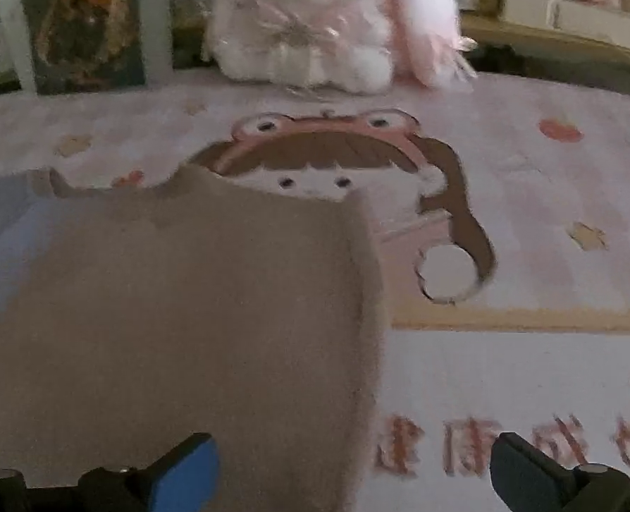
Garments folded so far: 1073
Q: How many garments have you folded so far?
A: I have folded 1073 garments so far.
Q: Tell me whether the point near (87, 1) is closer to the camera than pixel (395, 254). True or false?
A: False.
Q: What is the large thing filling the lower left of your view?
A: A piece of brown fabric
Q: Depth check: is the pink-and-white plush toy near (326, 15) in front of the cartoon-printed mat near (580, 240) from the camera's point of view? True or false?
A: False.
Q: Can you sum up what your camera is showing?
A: My gripper is over a surface with a pink cartoon-printed covering, with a piece of brown fabric lying on it and some fluffy pink and white items at the back.
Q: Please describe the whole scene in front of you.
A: A brown piece of cloth with a bluish area at its left edge covers much of the left side of the view, and the tips of my gripper show along the bottom. Beneath it is a pale pink and white covering printed with a cartoon girl in a frog-like hat, small stars and red Chinese characters. Fluffy pink and white items sit at the back, near a dark picture-like item on the left.
